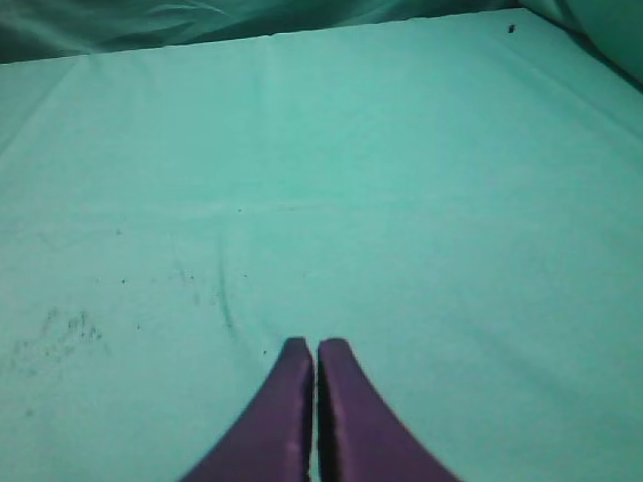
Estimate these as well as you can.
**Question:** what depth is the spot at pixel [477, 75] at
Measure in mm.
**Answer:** The depth is 522 mm.

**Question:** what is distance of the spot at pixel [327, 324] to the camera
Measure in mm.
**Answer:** 306 mm from the camera.

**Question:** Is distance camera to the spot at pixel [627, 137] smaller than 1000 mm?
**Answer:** Yep.

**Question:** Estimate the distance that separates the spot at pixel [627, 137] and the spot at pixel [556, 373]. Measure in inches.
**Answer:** The distance is about 9.2 in.

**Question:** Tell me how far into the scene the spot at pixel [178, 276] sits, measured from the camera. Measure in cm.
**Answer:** Looks like 34.6 cm.

